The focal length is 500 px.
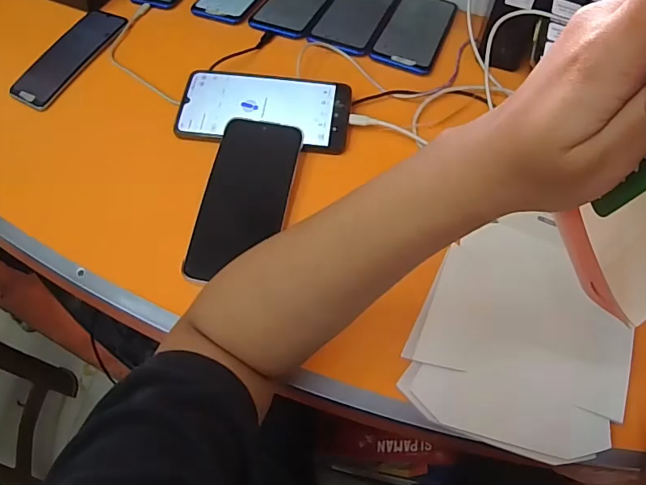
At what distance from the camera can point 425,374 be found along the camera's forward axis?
351mm

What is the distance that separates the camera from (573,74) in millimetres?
127

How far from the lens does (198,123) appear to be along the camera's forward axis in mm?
464

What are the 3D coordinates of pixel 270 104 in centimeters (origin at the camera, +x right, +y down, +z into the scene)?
(-5.5, -13.2, 47.2)

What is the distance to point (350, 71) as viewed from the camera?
1.695 ft

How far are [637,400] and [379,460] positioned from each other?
0.529 m

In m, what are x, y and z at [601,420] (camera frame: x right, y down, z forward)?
(0.206, 0.147, 0.325)

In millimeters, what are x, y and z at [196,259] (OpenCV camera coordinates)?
(-104, 15, 398)

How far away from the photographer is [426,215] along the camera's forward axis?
0.201 metres

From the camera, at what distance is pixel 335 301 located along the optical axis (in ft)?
0.818

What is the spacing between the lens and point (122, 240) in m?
0.409

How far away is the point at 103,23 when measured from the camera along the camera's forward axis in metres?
0.545

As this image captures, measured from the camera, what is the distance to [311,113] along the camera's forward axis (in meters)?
0.470
